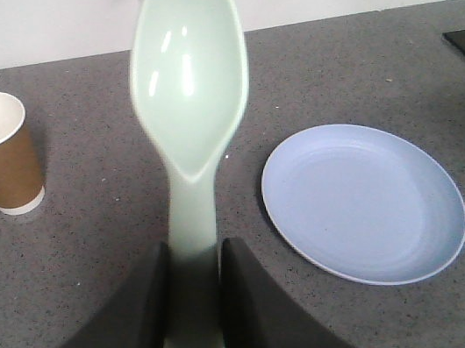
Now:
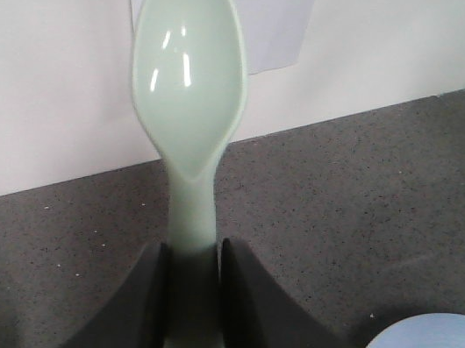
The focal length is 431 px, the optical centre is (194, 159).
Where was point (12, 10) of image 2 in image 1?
out of view
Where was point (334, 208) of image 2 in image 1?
[283, 77]
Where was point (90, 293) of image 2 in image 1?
[98, 118]
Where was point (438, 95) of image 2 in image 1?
[380, 11]
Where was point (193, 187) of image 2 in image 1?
moved
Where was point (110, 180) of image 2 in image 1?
[116, 57]
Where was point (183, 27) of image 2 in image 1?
moved
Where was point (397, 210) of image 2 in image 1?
[331, 79]
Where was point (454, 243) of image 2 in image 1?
[368, 98]
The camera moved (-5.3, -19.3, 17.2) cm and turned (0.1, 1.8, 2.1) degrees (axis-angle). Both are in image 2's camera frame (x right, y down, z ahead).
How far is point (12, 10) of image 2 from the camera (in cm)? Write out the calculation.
Match in image 1: out of view, so can't triangulate
Depth ≈ 38.1 cm
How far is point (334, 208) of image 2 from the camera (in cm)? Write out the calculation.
Match in image 1: (283, 77)
Lens distortion: small
With the camera's turn undone = (283, 77) rotated by (-0.1, -1.8, -2.1) degrees = (266, 75)
Disparity in y = 75 - 208 = -133 px
Pixels from centre = 75 - 159 = -84 px
Depth = (focal length · move down - pixels from centre · move ahead) / disparity = (431 · (-19.3) - (-84) · 17.2) / (-133) = (-8318.3 - (-1444.8)) / (-133) = -6873.5 / (-133) = 51.7 cm
